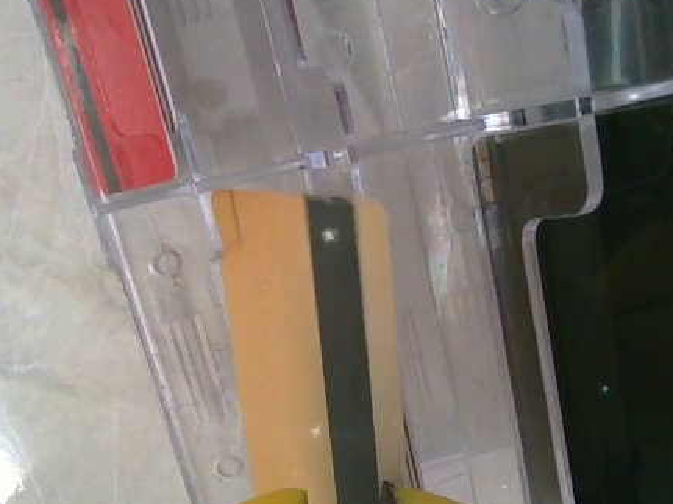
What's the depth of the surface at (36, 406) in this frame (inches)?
about 6.5 in

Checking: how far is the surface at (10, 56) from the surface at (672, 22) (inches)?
about 6.0 in

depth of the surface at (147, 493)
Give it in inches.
about 6.8 in

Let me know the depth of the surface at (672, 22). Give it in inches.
about 5.2 in

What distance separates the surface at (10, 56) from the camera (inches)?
about 6.0 in

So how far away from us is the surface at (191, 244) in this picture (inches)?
about 6.4 in

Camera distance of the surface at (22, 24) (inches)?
about 5.9 in

